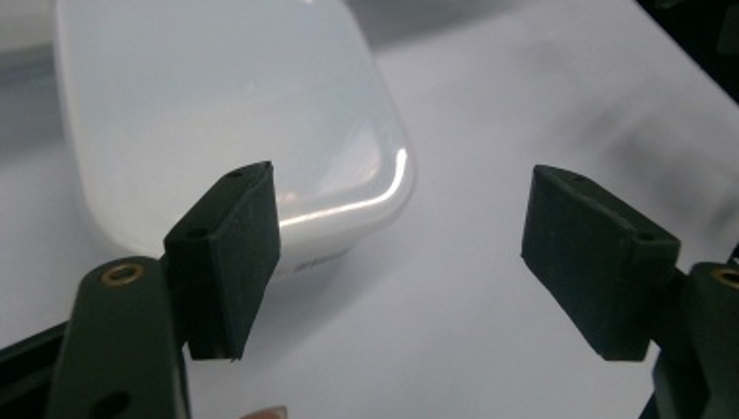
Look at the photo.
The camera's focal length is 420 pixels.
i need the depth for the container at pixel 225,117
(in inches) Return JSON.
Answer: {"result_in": 5.6}
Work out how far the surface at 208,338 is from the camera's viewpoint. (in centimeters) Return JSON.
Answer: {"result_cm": 7.8}
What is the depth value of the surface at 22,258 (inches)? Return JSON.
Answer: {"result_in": 6.2}
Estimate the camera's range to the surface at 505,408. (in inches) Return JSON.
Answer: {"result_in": 8.0}
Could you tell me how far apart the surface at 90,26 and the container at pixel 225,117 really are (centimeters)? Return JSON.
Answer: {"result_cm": 5.4}
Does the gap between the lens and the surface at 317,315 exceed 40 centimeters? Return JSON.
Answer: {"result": false}
